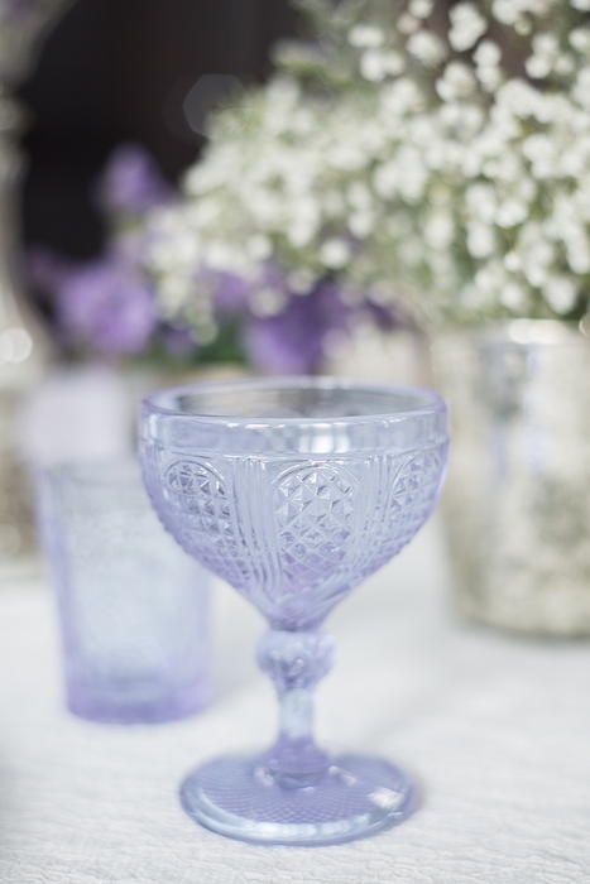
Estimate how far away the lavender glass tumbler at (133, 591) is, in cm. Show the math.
Edge pixels: (110, 460), (150, 723)
Actual span ≈ 10.2 cm
Span in pixels = √((150 − 110)² + (723 − 460)²) = 266 px
Focal length ≈ 2050 px
Distance from the camera = focal length × actual span / span in pixels = 2050 × 10.2 / 266 = 78.6 cm
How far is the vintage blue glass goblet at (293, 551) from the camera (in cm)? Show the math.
Edge pixels: (293, 376), (293, 845)
Actual span ≈ 15.6 cm
Span in pixels = 845 − 376 = 469 px
Distance from the camera = focal length × actual span / span in pixels = 2050 × 15.6 / 469 = 68.2 cm
